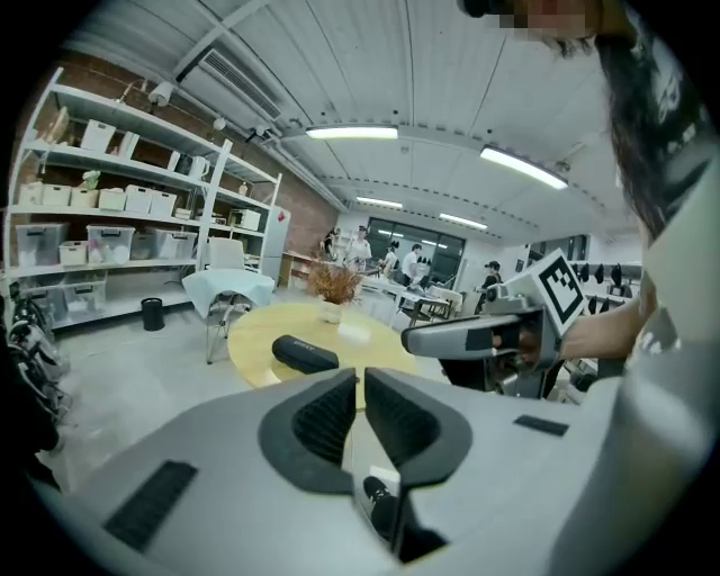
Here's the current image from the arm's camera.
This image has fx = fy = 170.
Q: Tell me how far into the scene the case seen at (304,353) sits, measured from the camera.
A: 33 centimetres
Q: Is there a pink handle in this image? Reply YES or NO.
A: NO
